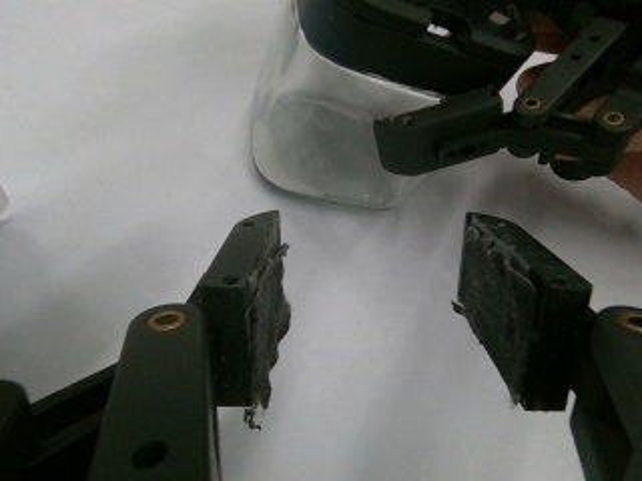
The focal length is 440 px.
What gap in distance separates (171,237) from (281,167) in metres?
0.05

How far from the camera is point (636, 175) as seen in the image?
21.5cm

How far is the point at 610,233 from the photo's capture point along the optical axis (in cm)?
25.1

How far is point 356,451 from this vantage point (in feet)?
0.46

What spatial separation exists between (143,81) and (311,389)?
145 millimetres

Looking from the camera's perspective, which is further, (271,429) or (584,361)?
(271,429)

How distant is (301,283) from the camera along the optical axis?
6.43 inches

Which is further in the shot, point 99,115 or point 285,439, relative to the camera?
point 99,115

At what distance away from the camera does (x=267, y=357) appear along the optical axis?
0.285ft

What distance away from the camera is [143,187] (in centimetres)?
16.1

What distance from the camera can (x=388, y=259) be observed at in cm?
18.4

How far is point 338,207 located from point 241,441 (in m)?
0.10

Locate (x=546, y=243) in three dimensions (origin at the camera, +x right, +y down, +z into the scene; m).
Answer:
(0.119, 0.002, 0.226)

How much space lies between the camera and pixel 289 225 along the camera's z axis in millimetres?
176

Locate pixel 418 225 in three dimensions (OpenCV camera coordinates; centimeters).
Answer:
(4.5, -0.7, 20.0)

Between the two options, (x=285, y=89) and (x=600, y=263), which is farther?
(x=600, y=263)

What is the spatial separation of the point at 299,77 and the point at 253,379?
0.358ft
